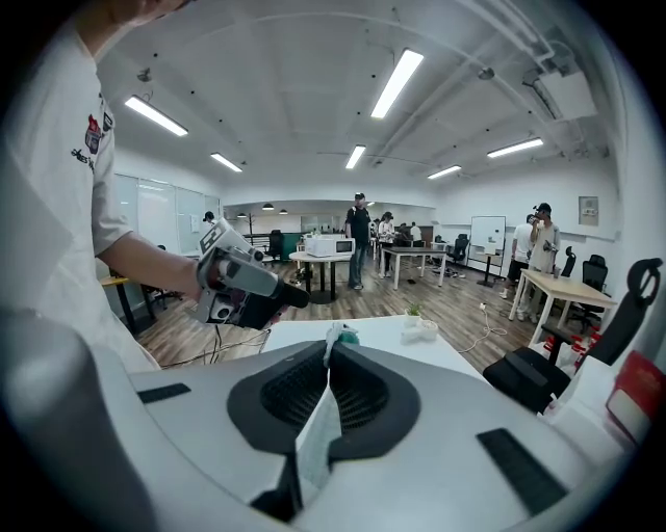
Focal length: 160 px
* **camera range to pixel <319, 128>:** 3.09 m
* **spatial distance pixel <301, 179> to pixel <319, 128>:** 1.82 m
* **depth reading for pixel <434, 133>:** 2.55 m
